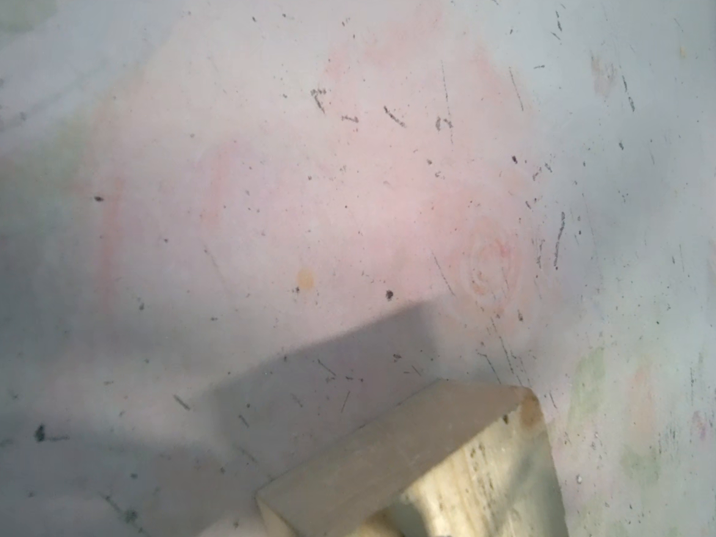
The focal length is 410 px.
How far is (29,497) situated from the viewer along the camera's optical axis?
0.08 meters

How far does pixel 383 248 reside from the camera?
0.14 meters

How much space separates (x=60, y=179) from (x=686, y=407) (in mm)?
367

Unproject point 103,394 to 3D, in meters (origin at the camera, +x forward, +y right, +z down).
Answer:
(0.091, -0.058, 0.027)

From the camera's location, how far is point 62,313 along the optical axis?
0.09 metres

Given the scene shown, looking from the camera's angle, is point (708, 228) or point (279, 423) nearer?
point (279, 423)

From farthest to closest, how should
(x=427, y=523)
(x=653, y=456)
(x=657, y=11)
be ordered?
(x=657, y=11), (x=653, y=456), (x=427, y=523)

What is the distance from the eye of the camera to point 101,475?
0.289ft

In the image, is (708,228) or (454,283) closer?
(454,283)

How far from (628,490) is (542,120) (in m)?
0.20

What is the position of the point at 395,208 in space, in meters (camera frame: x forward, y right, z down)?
(0.146, 0.013, -0.018)

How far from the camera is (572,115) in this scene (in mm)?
222

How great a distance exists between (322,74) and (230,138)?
0.04 metres

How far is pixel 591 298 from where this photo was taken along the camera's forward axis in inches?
8.58

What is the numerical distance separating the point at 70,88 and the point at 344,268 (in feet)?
0.26

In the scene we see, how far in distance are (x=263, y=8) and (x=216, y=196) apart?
0.179ft

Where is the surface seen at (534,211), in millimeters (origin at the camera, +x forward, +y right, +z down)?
(194, 81, -23)

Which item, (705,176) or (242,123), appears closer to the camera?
(242,123)

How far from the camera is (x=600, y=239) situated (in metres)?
0.23

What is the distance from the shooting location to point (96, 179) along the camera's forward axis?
0.10 m

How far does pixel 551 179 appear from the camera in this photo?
205 mm

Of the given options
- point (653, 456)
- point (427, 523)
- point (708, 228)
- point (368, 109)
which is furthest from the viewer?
point (708, 228)

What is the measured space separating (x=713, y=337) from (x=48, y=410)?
1.370 feet
